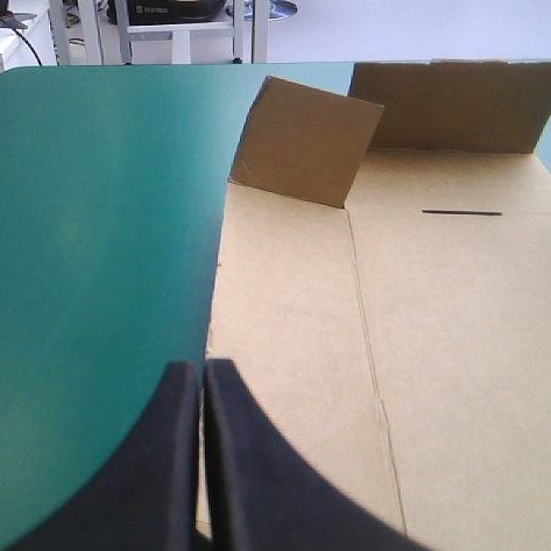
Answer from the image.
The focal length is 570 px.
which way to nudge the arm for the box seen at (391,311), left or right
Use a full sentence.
Measured against the claw, the box seen at (391,311) lies right.
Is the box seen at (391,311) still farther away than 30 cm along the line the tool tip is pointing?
No.
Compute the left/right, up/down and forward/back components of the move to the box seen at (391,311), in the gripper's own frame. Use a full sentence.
It's 12.9 cm to the right, 9.8 cm down and 23.5 cm forward.
